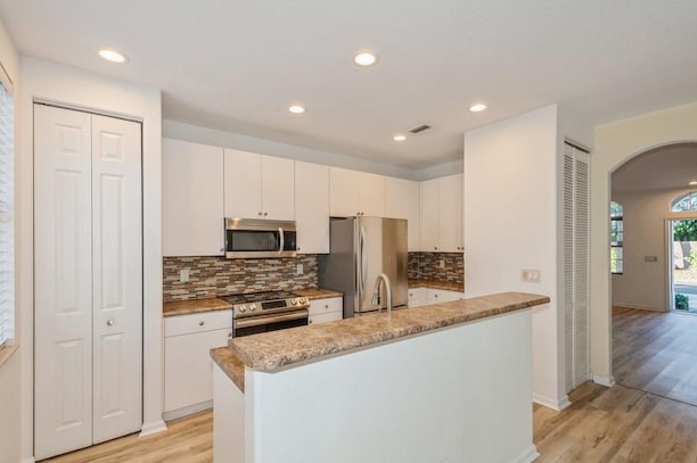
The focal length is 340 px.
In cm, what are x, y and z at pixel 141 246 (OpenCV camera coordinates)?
(-152, 11, 254)

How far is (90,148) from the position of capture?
239 centimetres

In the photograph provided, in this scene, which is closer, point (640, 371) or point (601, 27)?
point (601, 27)

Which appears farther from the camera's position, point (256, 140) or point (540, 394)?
point (256, 140)

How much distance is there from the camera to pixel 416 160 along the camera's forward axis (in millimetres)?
4828

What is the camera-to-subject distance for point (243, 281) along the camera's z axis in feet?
12.1

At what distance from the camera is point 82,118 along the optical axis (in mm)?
2368

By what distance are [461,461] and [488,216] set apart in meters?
2.24

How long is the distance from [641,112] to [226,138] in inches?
158

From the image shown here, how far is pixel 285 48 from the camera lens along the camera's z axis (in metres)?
2.06

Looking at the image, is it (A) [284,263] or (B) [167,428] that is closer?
(B) [167,428]

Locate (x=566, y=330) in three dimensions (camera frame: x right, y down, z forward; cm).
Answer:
(202, 92, 313)

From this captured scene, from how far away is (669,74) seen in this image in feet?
7.67

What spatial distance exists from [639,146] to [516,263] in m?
1.61

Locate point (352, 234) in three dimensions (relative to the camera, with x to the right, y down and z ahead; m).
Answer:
(0.05, 0.04, 3.68)

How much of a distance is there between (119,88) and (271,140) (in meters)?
1.66

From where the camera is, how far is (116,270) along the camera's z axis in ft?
8.04

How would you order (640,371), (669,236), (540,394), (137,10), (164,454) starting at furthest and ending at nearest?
(669,236)
(640,371)
(540,394)
(164,454)
(137,10)

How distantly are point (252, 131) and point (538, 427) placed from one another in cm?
370

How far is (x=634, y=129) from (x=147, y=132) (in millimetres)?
4255

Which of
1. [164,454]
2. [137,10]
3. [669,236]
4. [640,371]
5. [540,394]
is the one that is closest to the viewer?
[137,10]

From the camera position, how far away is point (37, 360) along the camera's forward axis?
2.20m

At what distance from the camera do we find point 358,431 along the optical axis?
4.37 feet
